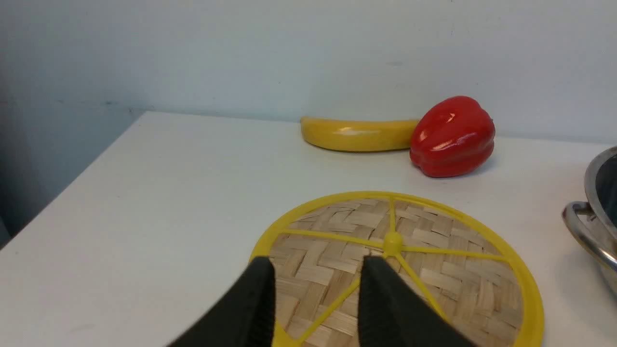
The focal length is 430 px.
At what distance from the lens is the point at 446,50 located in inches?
20.24

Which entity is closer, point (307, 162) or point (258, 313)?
point (258, 313)

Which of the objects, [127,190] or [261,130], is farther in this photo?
[261,130]

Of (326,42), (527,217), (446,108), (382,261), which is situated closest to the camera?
(382,261)

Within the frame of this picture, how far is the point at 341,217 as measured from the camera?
1.249ft

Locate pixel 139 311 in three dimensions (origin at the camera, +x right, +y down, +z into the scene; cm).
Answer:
(-12.6, 9.8, 32.2)

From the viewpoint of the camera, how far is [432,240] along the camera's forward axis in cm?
35.2

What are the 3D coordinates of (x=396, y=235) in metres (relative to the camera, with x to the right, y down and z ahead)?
(0.066, 0.043, 0.333)

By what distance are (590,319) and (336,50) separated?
1.234ft

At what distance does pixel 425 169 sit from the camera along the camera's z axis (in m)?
0.471

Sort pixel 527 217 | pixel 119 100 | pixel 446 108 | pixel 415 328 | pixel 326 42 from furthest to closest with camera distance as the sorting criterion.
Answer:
pixel 119 100 → pixel 326 42 → pixel 446 108 → pixel 527 217 → pixel 415 328

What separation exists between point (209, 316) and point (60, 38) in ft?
1.982

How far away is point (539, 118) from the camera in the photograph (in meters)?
0.545

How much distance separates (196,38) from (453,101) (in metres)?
0.317

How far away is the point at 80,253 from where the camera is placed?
1.208 ft

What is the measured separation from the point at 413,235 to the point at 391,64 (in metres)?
0.257

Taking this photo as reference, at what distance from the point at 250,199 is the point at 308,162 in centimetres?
9.3

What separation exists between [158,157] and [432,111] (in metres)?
0.311

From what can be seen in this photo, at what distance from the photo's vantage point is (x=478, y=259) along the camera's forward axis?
0.343 metres

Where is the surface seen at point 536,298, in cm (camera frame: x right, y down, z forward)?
(16.4, 8.7, 31.9)

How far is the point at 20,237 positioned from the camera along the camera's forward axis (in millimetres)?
382

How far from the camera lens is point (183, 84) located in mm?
579
